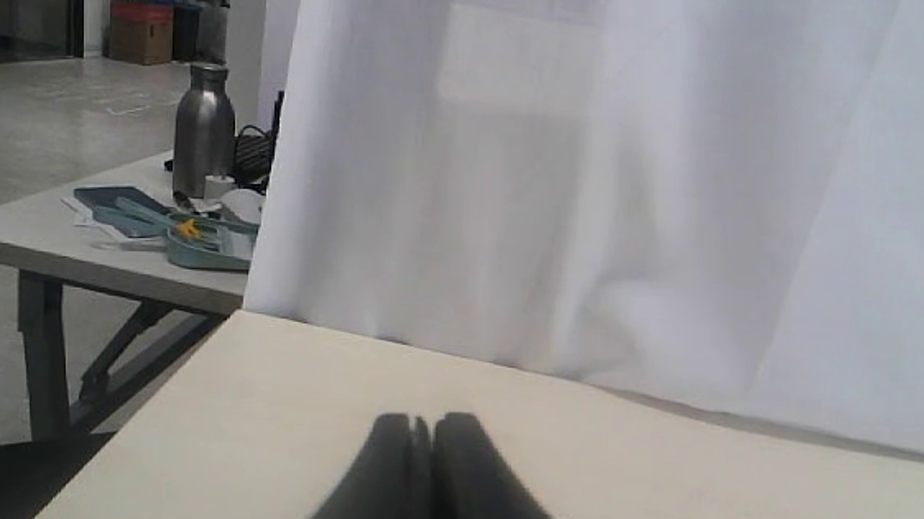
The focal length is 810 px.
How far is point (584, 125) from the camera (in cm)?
66.4
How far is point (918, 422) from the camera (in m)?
0.669
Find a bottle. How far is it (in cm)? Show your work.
Location: (206, 132)
Edge pixels: (175, 132), (235, 136)
Apparent size = √((235 − 175)² + (136 − 132)²) = 60 px
Actual size ≈ 8.4 cm
Distance = focal length × actual size / apparent size = 810 × 8.4 / 60 = 113.4 cm
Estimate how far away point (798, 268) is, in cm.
64.9
